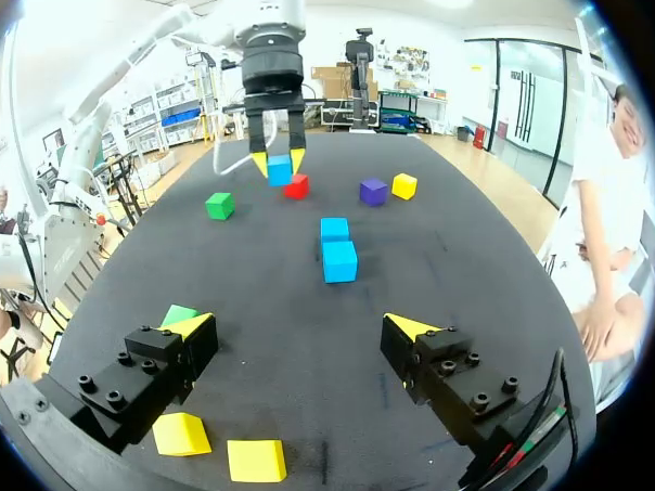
Operator: Is the spot at (477,126) at less than 6600 millimetres from the camera?
Robot: Yep
Operator: Is the spot at (248,402) at less than 320 millimetres from the camera?
Robot: Yep
Operator: Is the spot at (150,87) at less than 2000 millimetres from the camera?
Robot: Nope
Operator: Is the spot at (162,101) at less than 2000 millimetres from the camera?
Robot: Nope
Operator: Is the spot at (363,284) at less than 90 millimetres from the camera?
Robot: Nope
Operator: Is the spot at (169,353) at less than 30 millimetres from the camera?
Robot: Nope
